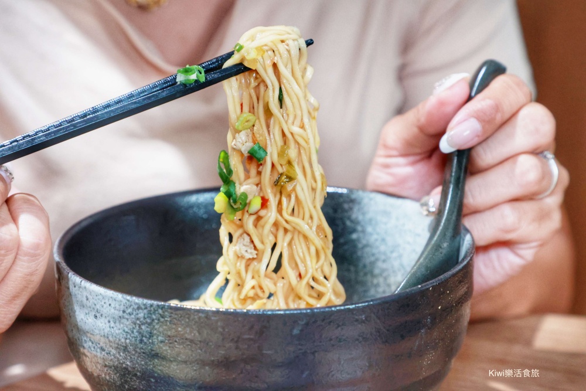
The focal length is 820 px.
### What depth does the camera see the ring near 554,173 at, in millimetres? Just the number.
414

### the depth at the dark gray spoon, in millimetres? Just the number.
367

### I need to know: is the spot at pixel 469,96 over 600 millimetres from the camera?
no

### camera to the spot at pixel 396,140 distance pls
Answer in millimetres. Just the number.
443

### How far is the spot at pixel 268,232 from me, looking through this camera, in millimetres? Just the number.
352

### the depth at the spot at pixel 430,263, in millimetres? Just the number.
342

